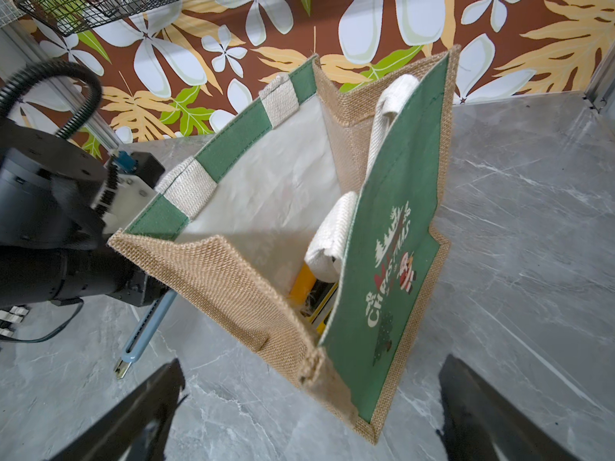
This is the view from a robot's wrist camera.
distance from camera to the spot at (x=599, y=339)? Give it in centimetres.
27.0 cm

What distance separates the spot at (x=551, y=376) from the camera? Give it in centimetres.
26.2 cm

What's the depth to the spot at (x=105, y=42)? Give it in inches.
23.2 in

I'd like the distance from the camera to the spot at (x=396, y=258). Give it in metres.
0.260 m

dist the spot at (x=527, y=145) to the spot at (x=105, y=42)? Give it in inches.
34.9 in

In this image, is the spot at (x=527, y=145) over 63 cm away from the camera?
no

